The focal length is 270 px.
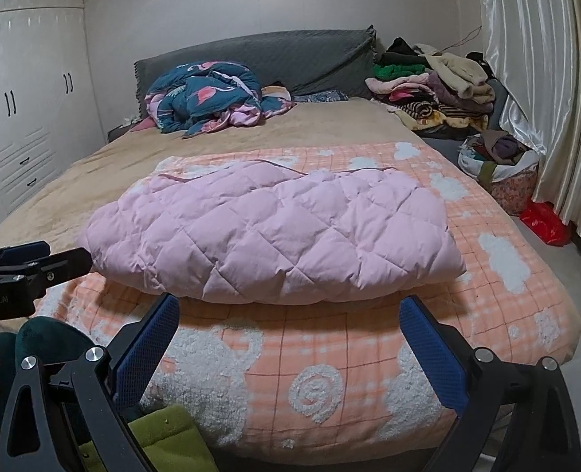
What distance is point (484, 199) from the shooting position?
0.53 meters

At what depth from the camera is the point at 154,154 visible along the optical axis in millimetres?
1131

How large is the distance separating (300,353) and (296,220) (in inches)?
6.65

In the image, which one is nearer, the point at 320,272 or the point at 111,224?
the point at 320,272

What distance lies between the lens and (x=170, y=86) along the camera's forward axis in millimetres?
1570

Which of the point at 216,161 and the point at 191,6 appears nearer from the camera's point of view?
the point at 216,161

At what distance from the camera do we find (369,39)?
1753 millimetres

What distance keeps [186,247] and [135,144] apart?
144.4 centimetres

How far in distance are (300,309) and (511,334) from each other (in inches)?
12.28

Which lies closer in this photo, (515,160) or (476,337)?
(476,337)

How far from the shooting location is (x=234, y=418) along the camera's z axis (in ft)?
0.92

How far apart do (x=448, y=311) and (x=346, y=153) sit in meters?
0.67

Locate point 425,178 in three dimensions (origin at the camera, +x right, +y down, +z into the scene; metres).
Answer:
(0.360, -0.148, 0.650)

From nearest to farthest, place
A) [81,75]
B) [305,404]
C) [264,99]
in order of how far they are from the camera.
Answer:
[305,404] < [264,99] < [81,75]

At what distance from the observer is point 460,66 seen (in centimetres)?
137.6

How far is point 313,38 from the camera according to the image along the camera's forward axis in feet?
6.00

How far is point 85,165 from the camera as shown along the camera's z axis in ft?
3.83

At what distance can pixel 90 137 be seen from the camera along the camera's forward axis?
2254mm

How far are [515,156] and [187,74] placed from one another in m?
2.14

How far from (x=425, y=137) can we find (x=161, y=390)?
1.88 metres

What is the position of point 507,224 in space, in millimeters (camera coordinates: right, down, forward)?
(468, -17, 451)

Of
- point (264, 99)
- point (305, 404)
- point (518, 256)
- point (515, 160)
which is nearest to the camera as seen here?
point (305, 404)

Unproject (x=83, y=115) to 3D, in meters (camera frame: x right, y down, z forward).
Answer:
(-2.241, -1.261, 2.078)
